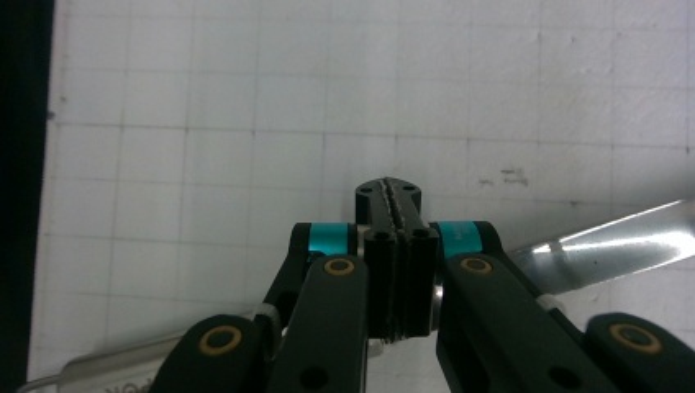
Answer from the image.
> Give me the range from the camera to the ladle @ column 107, row 372.
0.104 meters
> Give me the range from the camera to the spot at column 166, row 105.
0.124 meters
> Give me the range from the camera to the spot at column 640, row 210.
0.113 meters
> Give me the range from the camera to the spot at column 97, row 207.
0.124 meters
> Give me the range from the camera to the spot at column 620, row 63.
0.117 meters
> Give me the range from the camera to the spot at column 338, row 212.
0.120 meters
> Give me the range from the camera to the spot at column 640, row 266.
0.107 meters
> How far does the spot at column 120, row 223 lie from the point of view of this shot?
0.124 meters
